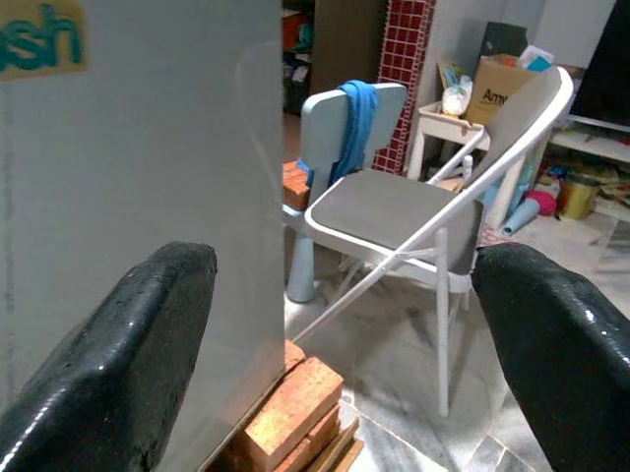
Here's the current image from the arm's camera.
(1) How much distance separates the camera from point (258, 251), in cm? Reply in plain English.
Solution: The z-distance from the camera to point (258, 251) is 52.1 cm.
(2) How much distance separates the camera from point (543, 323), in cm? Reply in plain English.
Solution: The z-distance from the camera to point (543, 323) is 7.3 cm.
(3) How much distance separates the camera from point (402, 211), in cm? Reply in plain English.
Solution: The z-distance from the camera to point (402, 211) is 88.7 cm.
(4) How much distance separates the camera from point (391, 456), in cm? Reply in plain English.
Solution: The z-distance from the camera to point (391, 456) is 82.3 cm.
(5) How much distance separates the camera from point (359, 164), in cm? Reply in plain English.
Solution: The z-distance from the camera to point (359, 164) is 107.6 cm.
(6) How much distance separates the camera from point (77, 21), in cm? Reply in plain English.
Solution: The z-distance from the camera to point (77, 21) is 24.3 cm.
